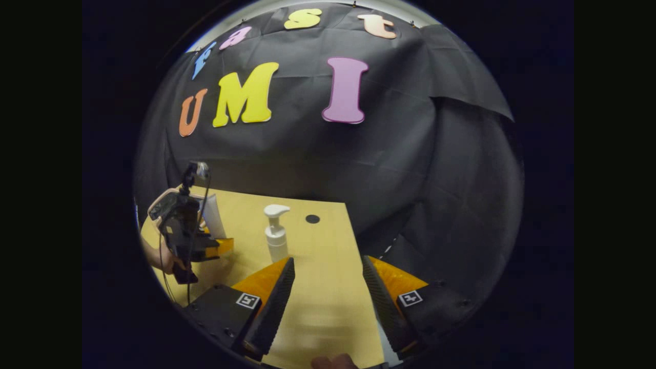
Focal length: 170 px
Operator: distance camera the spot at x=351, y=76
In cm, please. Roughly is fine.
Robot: ~50 cm
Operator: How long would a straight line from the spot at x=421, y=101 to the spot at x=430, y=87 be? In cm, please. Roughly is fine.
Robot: ~12 cm
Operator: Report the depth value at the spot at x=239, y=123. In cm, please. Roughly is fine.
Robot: ~60 cm
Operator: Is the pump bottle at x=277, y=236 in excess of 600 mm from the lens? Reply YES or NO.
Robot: NO
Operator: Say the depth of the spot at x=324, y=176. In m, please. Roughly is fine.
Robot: ~0.73 m
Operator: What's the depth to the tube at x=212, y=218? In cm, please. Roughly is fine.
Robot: ~29 cm
